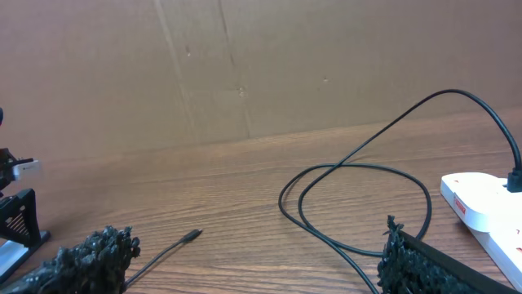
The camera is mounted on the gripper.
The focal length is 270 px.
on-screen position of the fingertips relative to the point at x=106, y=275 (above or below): above
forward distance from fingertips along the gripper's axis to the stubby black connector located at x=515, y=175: 0.161 meters
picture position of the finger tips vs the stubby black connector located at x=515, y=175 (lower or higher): lower
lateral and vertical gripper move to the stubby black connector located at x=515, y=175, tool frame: 0.262 meters right / 0.068 meters down
